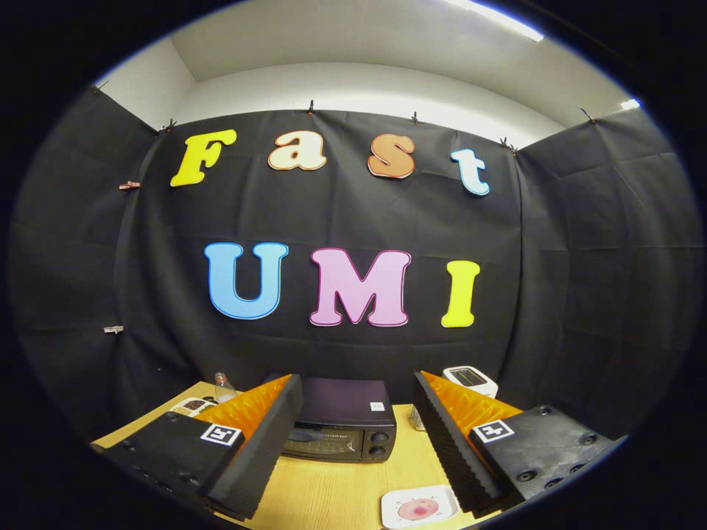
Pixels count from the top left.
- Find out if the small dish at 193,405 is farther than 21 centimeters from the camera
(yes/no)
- yes
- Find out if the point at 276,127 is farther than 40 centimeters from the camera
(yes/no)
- yes
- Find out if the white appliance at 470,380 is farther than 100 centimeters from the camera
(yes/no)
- no
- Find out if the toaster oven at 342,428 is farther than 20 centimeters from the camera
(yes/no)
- yes
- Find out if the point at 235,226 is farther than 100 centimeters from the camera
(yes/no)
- no
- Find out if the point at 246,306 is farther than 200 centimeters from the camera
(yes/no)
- no
